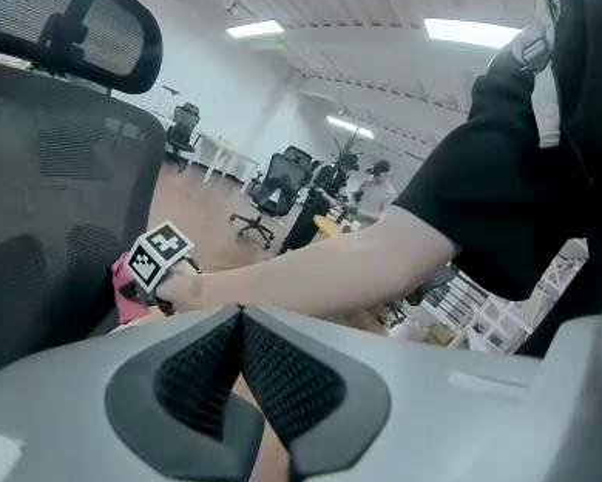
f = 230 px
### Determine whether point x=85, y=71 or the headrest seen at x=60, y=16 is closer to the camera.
The nearer one is the headrest seen at x=60, y=16.

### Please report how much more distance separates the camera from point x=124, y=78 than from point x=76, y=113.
It's 43mm farther away.

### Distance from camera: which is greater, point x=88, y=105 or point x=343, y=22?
It's point x=343, y=22.

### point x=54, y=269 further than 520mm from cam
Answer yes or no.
No.

